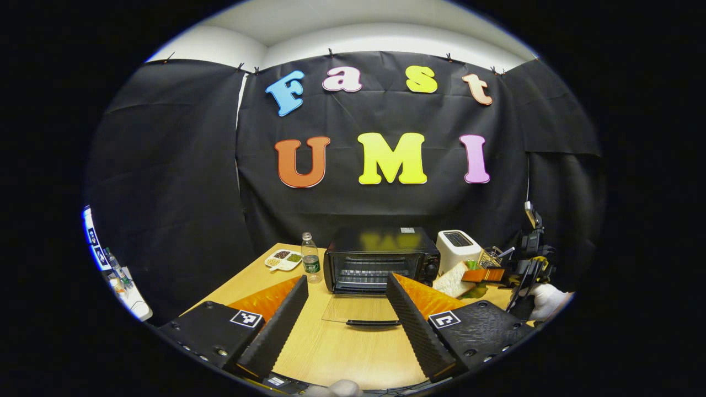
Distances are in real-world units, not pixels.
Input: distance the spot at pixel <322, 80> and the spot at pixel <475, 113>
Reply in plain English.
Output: Measured in 3D, the distance from the spot at pixel <322, 80> to the spot at pixel <475, 113> is 88.3 cm.
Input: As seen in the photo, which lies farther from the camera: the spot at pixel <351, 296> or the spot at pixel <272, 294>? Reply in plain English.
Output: Out of the spot at pixel <351, 296> and the spot at pixel <272, 294>, the one further from the camera is the spot at pixel <351, 296>.
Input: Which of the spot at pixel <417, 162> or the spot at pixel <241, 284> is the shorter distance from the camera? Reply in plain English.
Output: Measured from the camera, the closer of the spot at pixel <417, 162> and the spot at pixel <241, 284> is the spot at pixel <241, 284>.
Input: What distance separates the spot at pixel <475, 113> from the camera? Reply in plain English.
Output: Seen from the camera, the spot at pixel <475, 113> lies at a depth of 65.7 cm.
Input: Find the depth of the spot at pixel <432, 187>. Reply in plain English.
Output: The spot at pixel <432, 187> lies at roughly 79.7 cm from the camera.
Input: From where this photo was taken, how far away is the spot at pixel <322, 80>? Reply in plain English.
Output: From the lens, the spot at pixel <322, 80> is about 76.0 cm away.
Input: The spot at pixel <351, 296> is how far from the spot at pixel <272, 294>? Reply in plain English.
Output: Taking depth into account, the spot at pixel <272, 294> and the spot at pixel <351, 296> are 47.1 cm apart.
